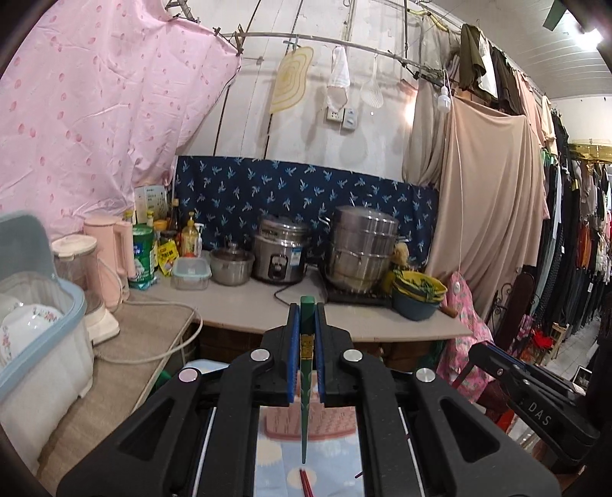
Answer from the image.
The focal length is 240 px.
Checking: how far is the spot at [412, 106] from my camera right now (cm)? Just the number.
119
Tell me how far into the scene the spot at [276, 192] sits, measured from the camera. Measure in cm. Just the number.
114
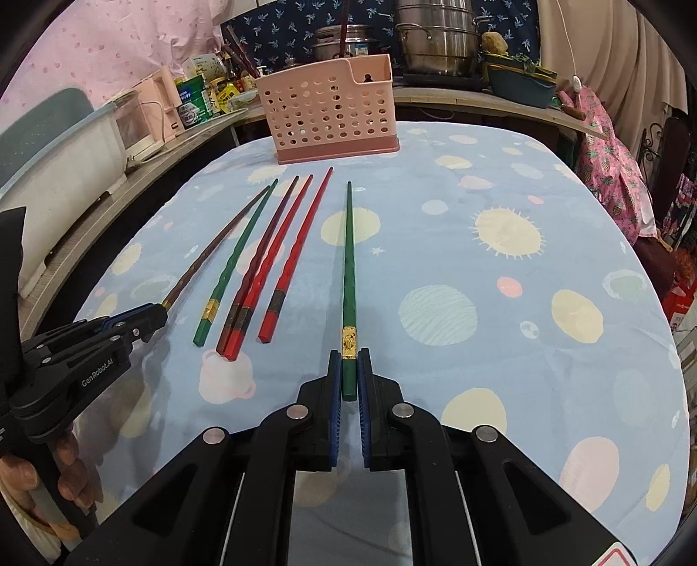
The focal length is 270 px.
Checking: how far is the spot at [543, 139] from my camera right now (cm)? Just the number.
58
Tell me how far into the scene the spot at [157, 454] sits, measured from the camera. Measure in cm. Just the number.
12
